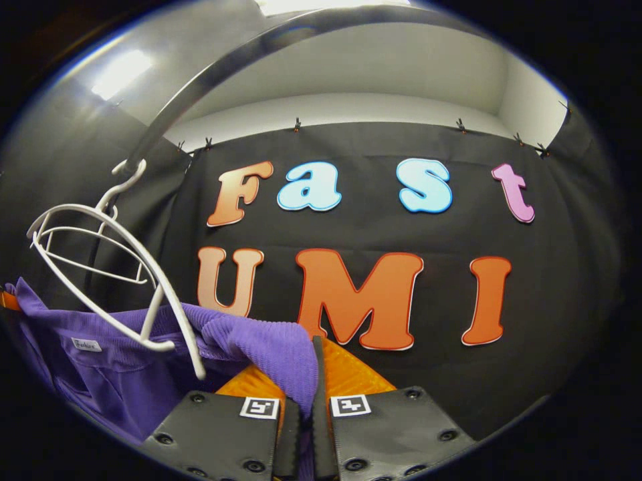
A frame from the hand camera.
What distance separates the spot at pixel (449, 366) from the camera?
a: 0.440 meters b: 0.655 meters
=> a
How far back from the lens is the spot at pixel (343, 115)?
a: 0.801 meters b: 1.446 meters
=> b
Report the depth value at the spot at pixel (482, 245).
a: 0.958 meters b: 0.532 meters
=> b
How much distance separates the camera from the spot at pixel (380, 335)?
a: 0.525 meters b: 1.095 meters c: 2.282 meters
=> a
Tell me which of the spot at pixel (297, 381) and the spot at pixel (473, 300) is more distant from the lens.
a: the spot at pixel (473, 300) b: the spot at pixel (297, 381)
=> a
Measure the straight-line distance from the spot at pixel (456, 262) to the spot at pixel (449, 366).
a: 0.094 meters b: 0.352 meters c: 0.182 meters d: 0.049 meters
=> b
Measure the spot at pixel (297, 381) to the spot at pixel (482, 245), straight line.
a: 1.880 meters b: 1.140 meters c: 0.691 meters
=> c
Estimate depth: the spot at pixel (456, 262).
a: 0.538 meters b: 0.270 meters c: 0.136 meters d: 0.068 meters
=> a
